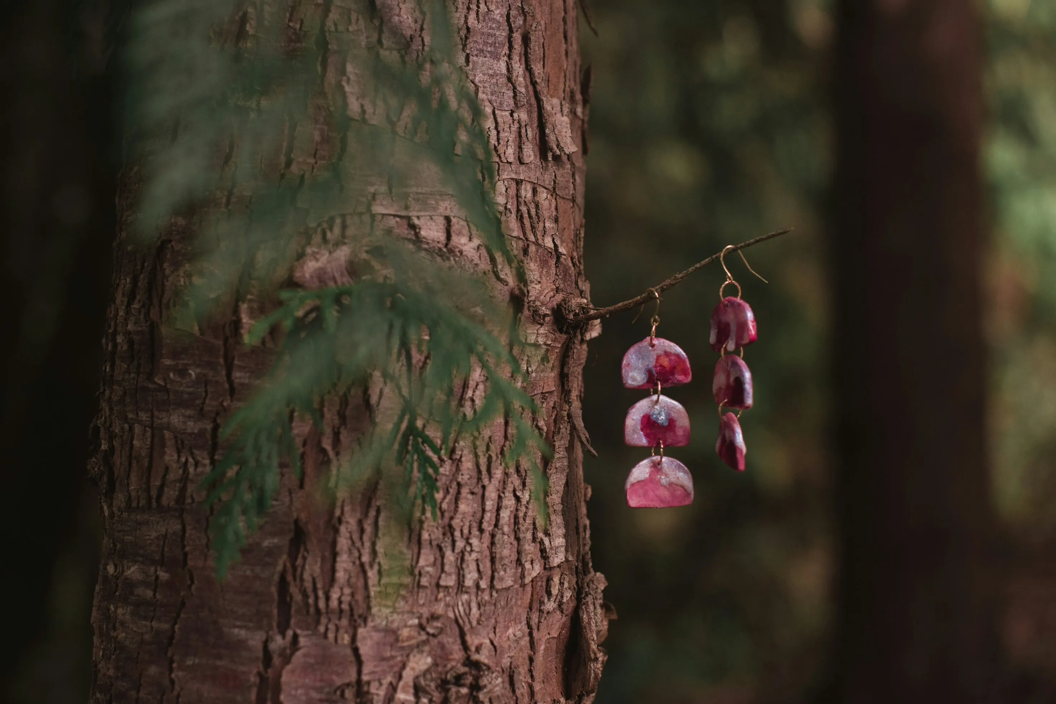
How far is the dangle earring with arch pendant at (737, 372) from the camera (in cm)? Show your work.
Endpoints: (738, 250), (725, 462)
True size ~ 5.9 cm
Apparent size = sqrt((738 - 725)**2 + (462 - 250)**2) = 212 px
Focal length ~ 2390 px
Distance from the camera = focal length * true size / apparent size = 2390 * 5.9 / 212 = 66.5 cm
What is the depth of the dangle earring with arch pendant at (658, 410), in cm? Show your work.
Endpoints: (655, 315), (658, 508)
True size ~ 5.4 cm
Apparent size = sqrt((658 - 655)**2 + (508 - 315)**2) = 193 px
Distance from the camera = focal length * true size / apparent size = 2390 * 5.4 / 193 = 66.9 cm
